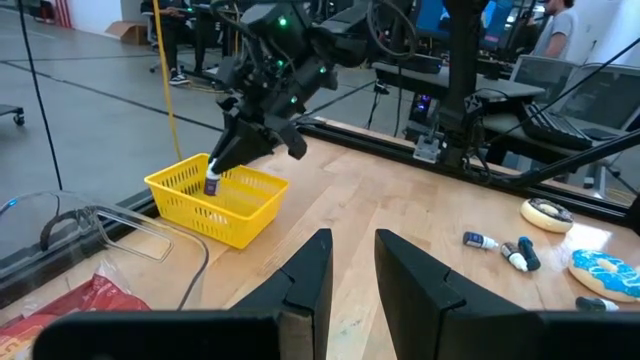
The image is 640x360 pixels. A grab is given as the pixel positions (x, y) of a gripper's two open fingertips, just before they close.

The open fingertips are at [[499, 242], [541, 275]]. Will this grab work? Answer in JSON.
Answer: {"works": true}

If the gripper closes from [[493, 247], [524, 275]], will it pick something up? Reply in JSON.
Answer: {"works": false, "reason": "slips"}

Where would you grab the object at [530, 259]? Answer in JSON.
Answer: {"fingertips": [[497, 242], [547, 272]]}

